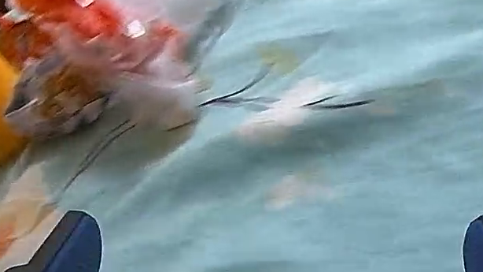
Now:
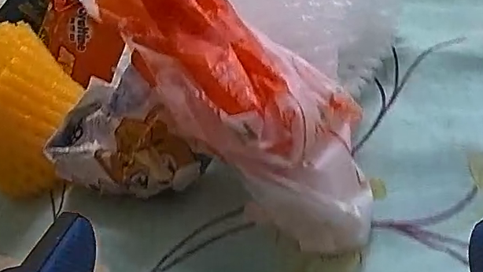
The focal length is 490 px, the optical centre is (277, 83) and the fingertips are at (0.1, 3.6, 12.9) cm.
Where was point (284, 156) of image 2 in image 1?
[126, 62]
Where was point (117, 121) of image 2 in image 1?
[43, 79]
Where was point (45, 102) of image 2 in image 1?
[0, 86]
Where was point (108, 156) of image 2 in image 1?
[40, 104]
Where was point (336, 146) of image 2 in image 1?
[160, 53]
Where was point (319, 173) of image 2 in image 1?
[151, 70]
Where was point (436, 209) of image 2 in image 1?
[242, 84]
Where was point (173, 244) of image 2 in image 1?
[87, 153]
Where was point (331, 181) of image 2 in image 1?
[160, 74]
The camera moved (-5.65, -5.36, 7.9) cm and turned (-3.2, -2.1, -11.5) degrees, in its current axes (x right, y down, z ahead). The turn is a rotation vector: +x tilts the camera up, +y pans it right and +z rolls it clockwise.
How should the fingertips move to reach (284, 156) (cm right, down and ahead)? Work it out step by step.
Same point in image 1: (126, 62)
Lens distortion: small
Without the rotation = (126, 62) rotated by (3.2, 2.1, 11.5) degrees = (154, 7)
Disparity in y = 7 - 156 = -149 px
Pixels from centre = 7 - 83 = -76 px
Depth = (focal length × move down - pixels from centre × move ahead) / disparity = (490 × (-5.36) - (-76) × 7.9) / (-149) = (-2626.4 - (-600.4)) / (-149) = -2026 / (-149) = 13.6 cm
Right of the camera = (x - centre x) × depth / focal length = (284 - 277) × 13.6 / 490 = 0.2 cm
Down from the camera = (y - centre y) × depth / focal length = (156 - 83) × 13.6 / 490 = 2.0 cm
Offset = (right, down, depth) - fingertips = (0.2, 2.0, 13.6) - (0.1, 3.6, 12.9) = (0.1, -1.6, 0.7) cm
Between the fingers? maybe
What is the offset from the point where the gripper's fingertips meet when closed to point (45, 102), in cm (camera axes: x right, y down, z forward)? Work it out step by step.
Same point in image 1: (0, 86)
Lens distortion: too large to triangulate
Depth by eye ≈ 19.2 cm
Right of the camera ≈ -9.9 cm
Down from the camera ≈ 0.8 cm
Offset = (right, down, depth) - fingertips = (-9.9, 0.8, 19.2) - (0.1, 3.6, 12.9) = (-10.0, -2.8, 6.3) cm
Between the fingers? no
